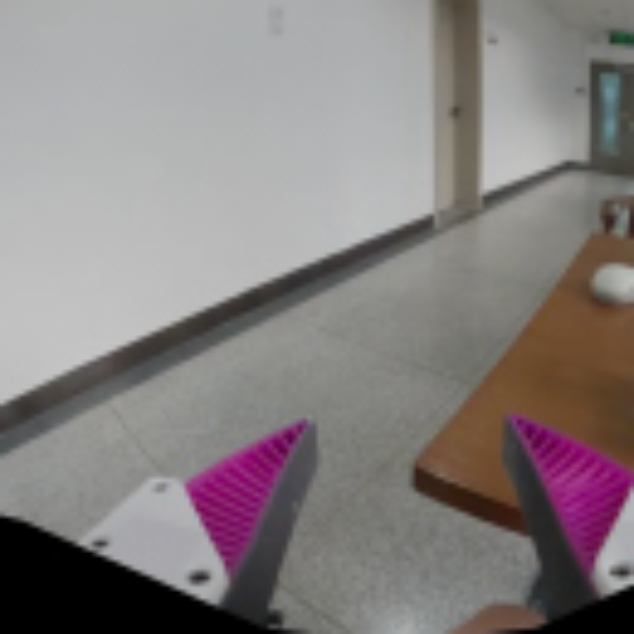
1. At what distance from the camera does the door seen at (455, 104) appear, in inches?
136.3 inches
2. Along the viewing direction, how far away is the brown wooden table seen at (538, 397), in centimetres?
33.4 centimetres
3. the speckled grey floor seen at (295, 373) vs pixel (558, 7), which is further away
Pixel (558, 7)
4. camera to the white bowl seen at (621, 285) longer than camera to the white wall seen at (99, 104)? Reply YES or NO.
NO
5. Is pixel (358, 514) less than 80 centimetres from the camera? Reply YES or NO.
NO
